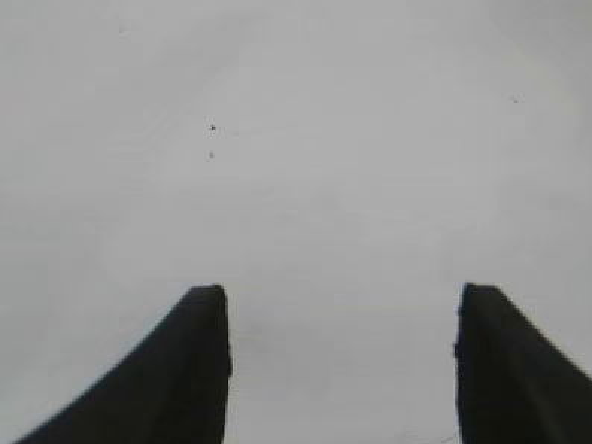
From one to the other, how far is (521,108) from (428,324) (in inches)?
5.57

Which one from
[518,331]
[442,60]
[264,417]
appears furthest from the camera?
[442,60]

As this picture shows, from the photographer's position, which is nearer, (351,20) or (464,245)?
(464,245)

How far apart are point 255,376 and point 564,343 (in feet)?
0.46

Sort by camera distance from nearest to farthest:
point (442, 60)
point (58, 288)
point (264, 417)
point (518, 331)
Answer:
point (518, 331)
point (264, 417)
point (58, 288)
point (442, 60)

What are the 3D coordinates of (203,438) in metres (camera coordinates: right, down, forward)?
(-0.012, 0.029, 0.108)

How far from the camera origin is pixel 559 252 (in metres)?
0.37

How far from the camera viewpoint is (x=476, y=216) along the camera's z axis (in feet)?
1.27

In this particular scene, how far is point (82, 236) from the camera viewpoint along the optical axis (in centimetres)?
40.1

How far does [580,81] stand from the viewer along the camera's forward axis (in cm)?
42.6

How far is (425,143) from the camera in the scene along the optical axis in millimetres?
413

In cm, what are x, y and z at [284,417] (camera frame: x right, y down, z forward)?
(-0.5, 8.5, 34.4)

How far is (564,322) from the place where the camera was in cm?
35.3

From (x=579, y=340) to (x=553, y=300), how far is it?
0.071 feet

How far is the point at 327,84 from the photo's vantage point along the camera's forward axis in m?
0.44

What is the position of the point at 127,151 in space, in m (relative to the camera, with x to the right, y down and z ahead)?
(-0.092, -0.039, 0.427)

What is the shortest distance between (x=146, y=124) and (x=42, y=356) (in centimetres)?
13.8

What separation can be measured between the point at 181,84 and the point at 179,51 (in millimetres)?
27

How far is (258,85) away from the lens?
445mm

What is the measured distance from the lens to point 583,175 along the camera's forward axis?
1.291 feet

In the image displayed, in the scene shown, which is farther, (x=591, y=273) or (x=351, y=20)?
(x=351, y=20)

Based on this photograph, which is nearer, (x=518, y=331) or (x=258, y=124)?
(x=518, y=331)
